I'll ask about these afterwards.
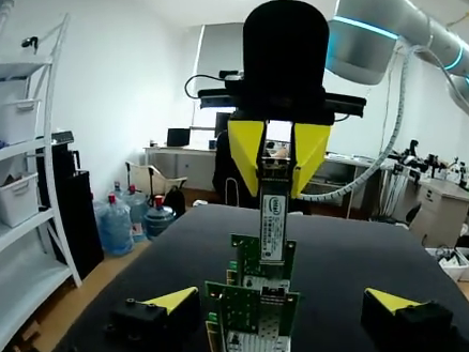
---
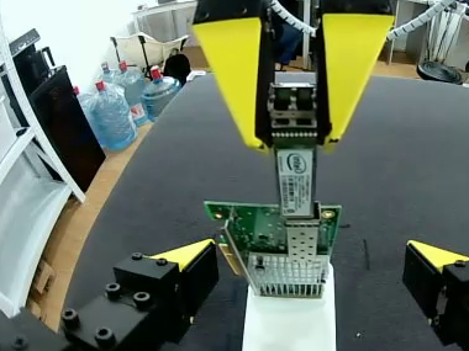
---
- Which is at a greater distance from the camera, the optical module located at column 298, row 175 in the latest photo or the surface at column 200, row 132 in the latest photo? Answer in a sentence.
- When the optical module located at column 298, row 175 in the latest photo and the surface at column 200, row 132 in the latest photo are compared by camera distance, the farther is the surface at column 200, row 132 in the latest photo.
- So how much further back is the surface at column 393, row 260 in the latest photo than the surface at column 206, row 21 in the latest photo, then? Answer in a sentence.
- The distance from the camera to the surface at column 393, row 260 in the latest photo exceeds that to the surface at column 206, row 21 in the latest photo by 124 mm.
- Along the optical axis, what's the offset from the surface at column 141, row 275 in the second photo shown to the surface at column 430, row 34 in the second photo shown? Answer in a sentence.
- The surface at column 430, row 34 in the second photo shown is more remote from the camera than the surface at column 141, row 275 in the second photo shown by 1555 mm.
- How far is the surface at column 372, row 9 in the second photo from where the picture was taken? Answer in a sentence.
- From where the picture was taken, the surface at column 372, row 9 in the second photo is about 75 mm away.
